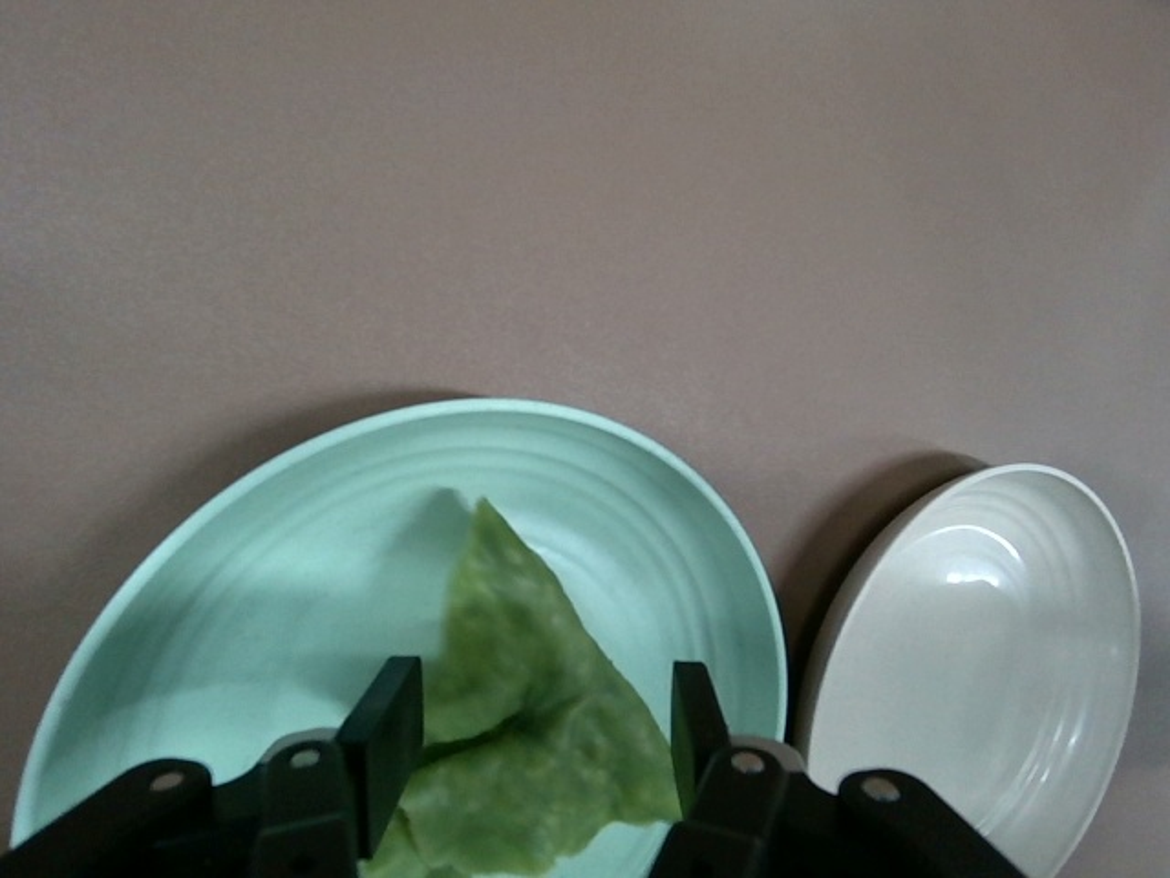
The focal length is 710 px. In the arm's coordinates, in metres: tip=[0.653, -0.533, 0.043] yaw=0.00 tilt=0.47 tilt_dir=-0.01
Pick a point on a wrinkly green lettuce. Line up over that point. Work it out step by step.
Wrinkly green lettuce: pixel (531, 714)
Going straight down, the gripper lands at: (531, 699)
Offset right in the image: about 0.000 m
Offset up in the image: about -0.004 m
Image right, in the arm's axes = (cos(yaw), sin(yaw)) = (cos(0.00), sin(0.00)) = (1.000, 0.000)
Image up, in the arm's axes = (-sin(yaw), cos(yaw)) = (0.000, 1.000)
Move = offset right * image right + offset up * image up = 0.000 * (1.000, 0.000) + (-0.004) * (0.000, 1.000) = (0.000, -0.004) m
Goal = tip + move = (0.653, -0.533) + (0.000, -0.004) = (0.653, -0.537) m
Distance to move = sqrt(0.000^2 + (-0.004)^2) = 0.004 m
Lined up already (within 0.02 m)? 0.004 < 0.02, so yes
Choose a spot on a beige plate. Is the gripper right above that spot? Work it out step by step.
Beige plate: pixel (988, 641)
Going straight down, the gripper lands at: (531, 699)
Offset right in the image: about 0.204 m
Offset up in the image: about -0.030 m (measured in the arm's xy plane; from this camera angle, the point appears above the landing spot)
Image right, in the arm's axes = (cos(yaw), sin(yaw)) = (cos(0.00), sin(0.00)) = (1.000, 0.000)
Image up, in the arm's axes = (-sin(yaw), cos(yaw)) = (0.000, 1.000)
Move = offset right * image right + offset up * image up = 0.204 * (1.000, 0.000) + (-0.030) * (0.000, 1.000) = (0.204, -0.030) m
Goal = tip + move = (0.653, -0.533) + (0.204, -0.030) = (0.857, -0.563) m
Distance to move = sqrt(0.204^2 + (-0.030)^2) = 0.206 m
Lined up (within 0.02 m)? 0.206 >= 0.02, so no
